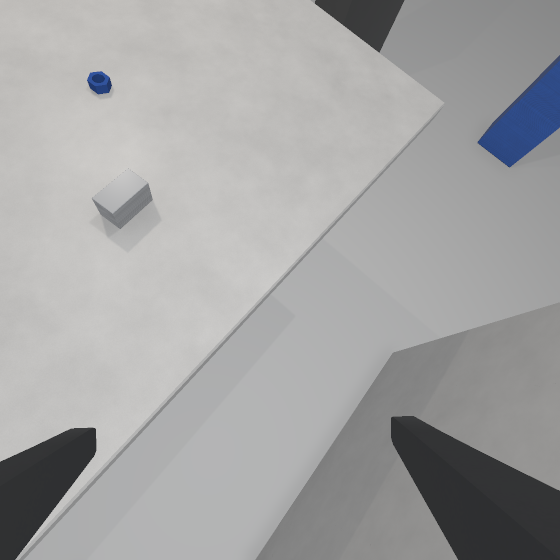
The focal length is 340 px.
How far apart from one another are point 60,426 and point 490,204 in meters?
1.61

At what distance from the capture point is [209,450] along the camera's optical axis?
0.90m

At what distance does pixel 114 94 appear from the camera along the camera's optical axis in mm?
361

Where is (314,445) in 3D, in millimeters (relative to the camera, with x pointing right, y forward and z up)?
(97, 950, -463)

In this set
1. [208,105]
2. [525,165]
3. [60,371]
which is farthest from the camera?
[525,165]

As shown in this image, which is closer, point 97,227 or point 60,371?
point 60,371

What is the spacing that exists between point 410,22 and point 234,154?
6.440ft

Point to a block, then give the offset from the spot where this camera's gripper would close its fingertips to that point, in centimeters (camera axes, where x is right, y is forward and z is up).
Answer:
(123, 198), offset (-12.3, 17.8, 12.2)

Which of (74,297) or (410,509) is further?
(410,509)

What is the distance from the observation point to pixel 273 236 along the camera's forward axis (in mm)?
339

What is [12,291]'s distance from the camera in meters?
0.28

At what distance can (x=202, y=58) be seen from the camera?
40.4 centimetres

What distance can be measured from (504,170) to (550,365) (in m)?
1.32

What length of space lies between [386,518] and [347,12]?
1.31 m

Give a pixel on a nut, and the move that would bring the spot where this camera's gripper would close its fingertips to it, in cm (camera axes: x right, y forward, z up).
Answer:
[99,82], offset (-18.1, 24.8, 26.3)

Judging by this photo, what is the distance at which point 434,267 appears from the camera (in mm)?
1241

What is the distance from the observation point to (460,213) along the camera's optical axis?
1357 mm

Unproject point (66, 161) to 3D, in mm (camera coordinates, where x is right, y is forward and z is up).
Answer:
(-204, 324, 113)

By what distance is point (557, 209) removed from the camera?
1.48m
